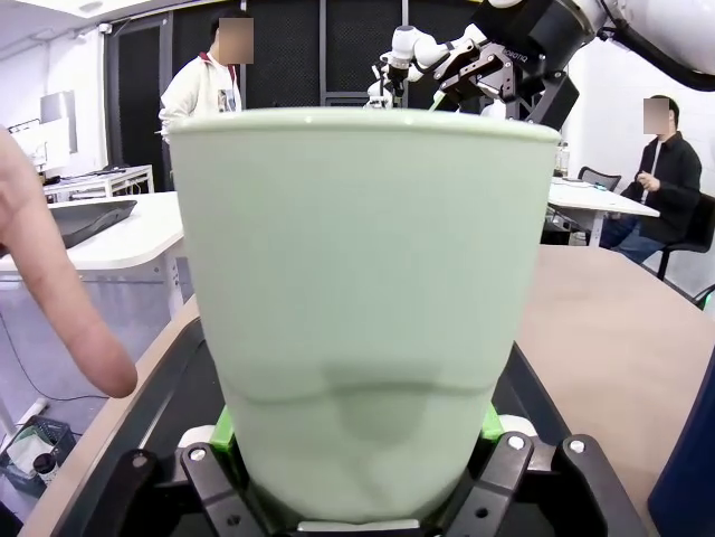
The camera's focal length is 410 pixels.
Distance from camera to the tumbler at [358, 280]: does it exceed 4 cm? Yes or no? yes
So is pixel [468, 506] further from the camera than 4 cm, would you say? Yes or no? yes
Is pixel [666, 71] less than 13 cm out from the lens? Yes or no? no
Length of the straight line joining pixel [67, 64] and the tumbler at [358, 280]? about 574.6 cm
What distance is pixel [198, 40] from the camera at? about 386.6 cm
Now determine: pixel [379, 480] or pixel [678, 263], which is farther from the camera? pixel [678, 263]
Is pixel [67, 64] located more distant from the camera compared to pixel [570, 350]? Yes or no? yes
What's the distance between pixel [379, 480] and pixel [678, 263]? about 363.7 cm
